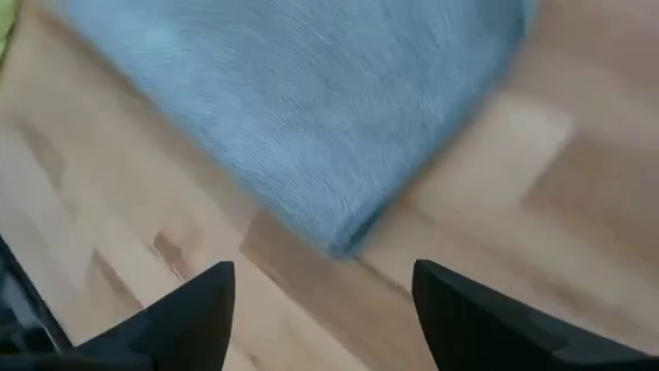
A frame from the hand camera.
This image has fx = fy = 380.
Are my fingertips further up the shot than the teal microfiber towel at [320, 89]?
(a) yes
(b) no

(b)

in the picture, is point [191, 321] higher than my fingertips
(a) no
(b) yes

(a)

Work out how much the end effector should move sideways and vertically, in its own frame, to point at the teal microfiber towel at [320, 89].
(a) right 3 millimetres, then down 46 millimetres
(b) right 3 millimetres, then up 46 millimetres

(b)

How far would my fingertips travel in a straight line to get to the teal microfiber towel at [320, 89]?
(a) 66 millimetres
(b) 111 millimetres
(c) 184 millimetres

(b)

